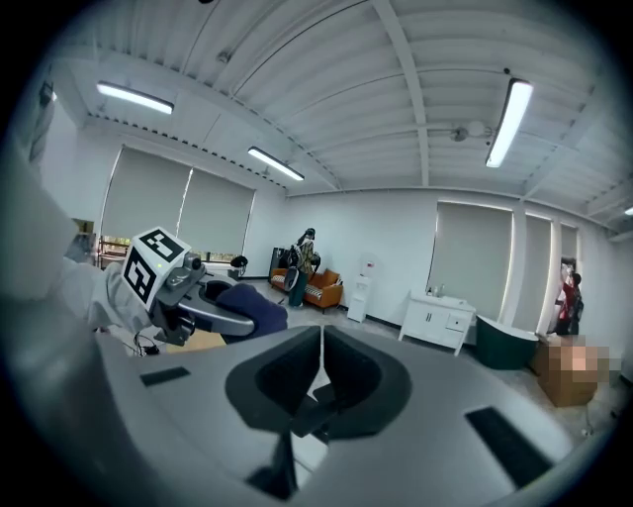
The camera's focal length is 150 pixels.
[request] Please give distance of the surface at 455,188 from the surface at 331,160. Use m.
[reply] Approximately 2.255 m
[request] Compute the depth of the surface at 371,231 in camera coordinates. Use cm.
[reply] Approximately 296.5 cm
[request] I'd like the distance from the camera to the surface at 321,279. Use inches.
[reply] Approximately 132.0 in
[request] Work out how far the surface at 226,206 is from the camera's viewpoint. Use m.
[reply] Approximately 3.372 m
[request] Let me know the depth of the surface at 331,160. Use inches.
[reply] Approximately 98.9 in
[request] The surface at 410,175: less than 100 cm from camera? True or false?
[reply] False
